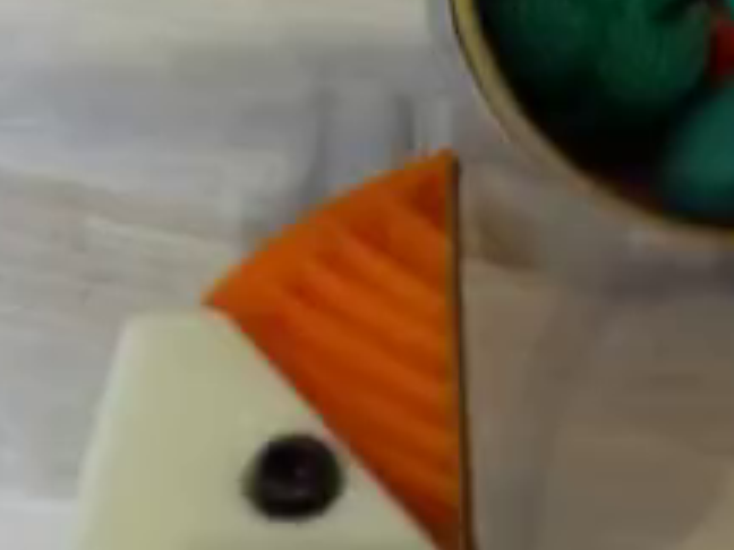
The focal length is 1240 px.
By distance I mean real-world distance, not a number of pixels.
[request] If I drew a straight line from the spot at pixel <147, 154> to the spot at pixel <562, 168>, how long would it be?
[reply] 133 millimetres
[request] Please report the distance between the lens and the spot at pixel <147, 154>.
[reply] 369 millimetres
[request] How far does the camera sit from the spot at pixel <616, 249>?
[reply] 375 millimetres
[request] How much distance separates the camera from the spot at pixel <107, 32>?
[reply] 369 millimetres
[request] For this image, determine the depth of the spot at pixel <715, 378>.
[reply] 375 millimetres
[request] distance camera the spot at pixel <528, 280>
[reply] 373 millimetres
